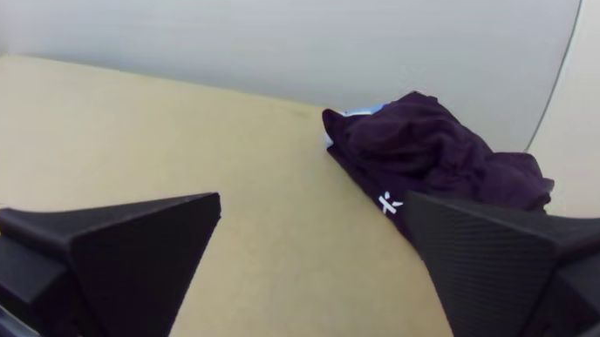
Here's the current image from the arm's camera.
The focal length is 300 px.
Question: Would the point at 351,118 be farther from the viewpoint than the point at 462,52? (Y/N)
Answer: N

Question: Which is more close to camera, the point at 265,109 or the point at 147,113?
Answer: the point at 147,113

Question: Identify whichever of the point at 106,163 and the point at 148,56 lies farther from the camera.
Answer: the point at 148,56

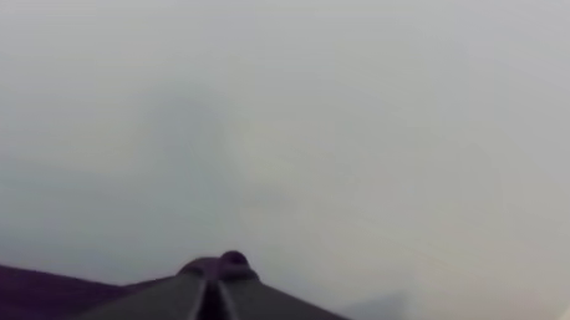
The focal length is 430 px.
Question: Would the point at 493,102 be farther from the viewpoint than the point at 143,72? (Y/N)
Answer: Y

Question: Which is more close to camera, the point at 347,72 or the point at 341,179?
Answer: the point at 347,72

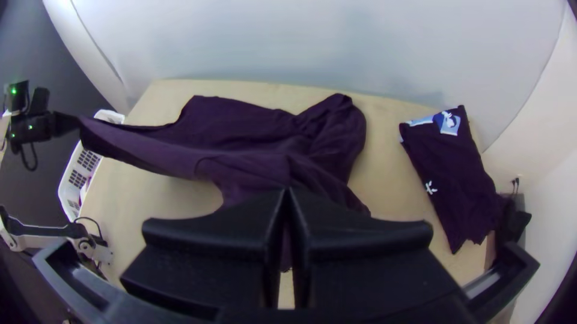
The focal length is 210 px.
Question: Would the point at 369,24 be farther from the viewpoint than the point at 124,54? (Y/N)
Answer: N

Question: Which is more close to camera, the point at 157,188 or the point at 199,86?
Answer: the point at 157,188

